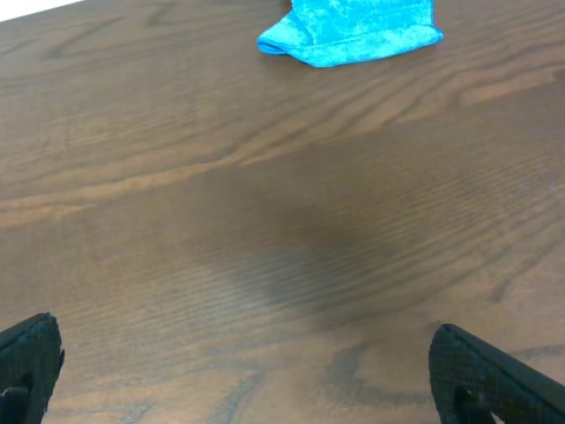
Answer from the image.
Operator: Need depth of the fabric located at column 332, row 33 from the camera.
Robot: Approx. 41.2 cm
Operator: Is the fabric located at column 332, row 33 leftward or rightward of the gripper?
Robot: Right
